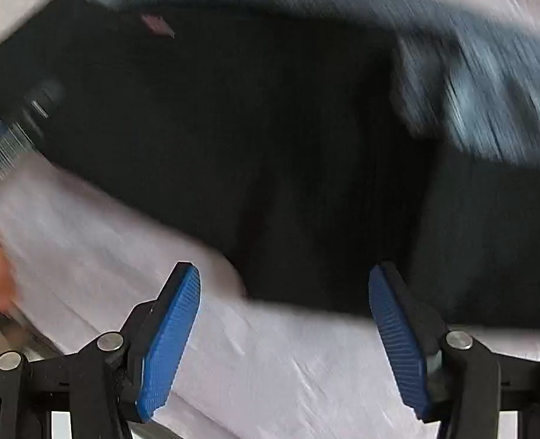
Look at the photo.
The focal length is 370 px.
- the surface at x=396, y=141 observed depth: 19 centimeters
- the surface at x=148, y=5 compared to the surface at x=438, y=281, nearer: The surface at x=438, y=281
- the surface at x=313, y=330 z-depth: 23 centimeters
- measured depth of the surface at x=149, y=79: 25 centimeters
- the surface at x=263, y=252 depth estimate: 23 centimeters
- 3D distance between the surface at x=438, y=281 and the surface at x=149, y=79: 24 centimeters
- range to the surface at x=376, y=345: 22 centimeters
